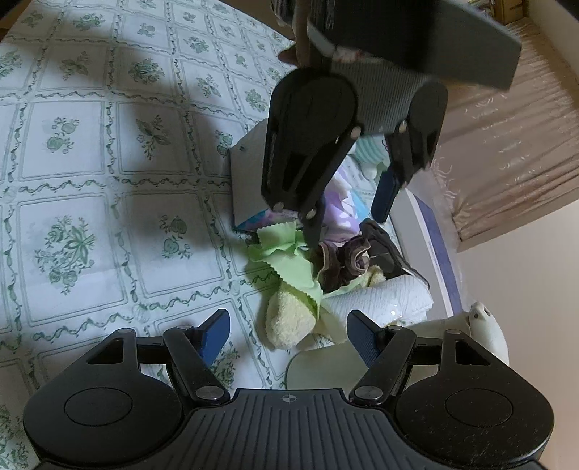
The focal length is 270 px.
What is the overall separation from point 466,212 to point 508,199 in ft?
1.198

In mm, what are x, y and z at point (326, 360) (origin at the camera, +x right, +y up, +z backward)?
(32, -93, -214)

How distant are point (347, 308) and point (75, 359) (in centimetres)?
21.9

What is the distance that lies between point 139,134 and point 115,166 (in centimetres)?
4.4

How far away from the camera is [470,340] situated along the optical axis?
8.2 cm

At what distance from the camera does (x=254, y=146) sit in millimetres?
243

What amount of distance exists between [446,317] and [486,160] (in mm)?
1767

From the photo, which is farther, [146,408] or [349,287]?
[349,287]

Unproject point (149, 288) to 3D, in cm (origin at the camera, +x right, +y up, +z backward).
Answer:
(-9.8, -2.7, -17.0)

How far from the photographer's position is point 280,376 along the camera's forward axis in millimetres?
224

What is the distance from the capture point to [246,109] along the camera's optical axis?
0.329 meters

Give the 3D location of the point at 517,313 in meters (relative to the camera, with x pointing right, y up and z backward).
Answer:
(1.167, -0.328, -0.988)

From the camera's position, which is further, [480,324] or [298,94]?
[480,324]

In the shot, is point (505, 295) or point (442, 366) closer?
point (442, 366)

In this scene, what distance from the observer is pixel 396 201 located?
1.878 feet

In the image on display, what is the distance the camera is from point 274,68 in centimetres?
44.1

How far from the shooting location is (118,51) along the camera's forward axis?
0.649 feet

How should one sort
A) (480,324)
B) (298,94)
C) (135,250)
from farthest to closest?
(135,250) → (480,324) → (298,94)

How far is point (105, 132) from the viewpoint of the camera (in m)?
0.175

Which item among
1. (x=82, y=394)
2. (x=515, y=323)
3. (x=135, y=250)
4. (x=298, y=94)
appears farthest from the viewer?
(x=515, y=323)

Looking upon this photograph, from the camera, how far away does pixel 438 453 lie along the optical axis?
0.120ft

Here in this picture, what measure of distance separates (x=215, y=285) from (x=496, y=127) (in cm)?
225.0

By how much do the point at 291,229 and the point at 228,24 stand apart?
0.467 m
